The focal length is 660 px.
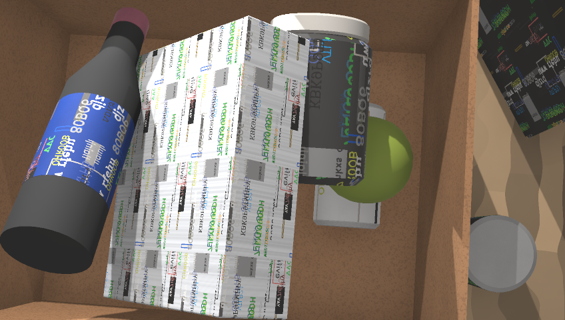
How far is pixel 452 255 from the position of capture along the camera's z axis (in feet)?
1.658

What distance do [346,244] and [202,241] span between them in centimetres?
27.9

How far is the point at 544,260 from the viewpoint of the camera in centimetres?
68.5

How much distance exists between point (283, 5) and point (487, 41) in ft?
0.733

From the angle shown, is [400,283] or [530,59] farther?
[400,283]

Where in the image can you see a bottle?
(80, 157)

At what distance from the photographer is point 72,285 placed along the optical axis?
0.704 m

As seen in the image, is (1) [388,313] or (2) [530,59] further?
(1) [388,313]

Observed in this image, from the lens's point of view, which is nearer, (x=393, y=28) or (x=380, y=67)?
(x=393, y=28)

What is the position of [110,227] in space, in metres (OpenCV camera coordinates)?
(-0.184, 0.071, 0.709)

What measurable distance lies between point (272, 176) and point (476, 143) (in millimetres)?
326

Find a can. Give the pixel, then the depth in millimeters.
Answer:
(500, 253), 569 millimeters

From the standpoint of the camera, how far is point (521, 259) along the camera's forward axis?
568 millimetres

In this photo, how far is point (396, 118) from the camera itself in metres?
0.706

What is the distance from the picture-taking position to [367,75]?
0.512m

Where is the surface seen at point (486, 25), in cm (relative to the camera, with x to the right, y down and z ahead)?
(20.2, -13.4, 65.8)

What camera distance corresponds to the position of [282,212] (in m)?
0.460

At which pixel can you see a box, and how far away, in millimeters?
(212, 175), 450 millimeters

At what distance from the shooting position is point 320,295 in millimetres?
690

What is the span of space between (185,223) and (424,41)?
336 millimetres
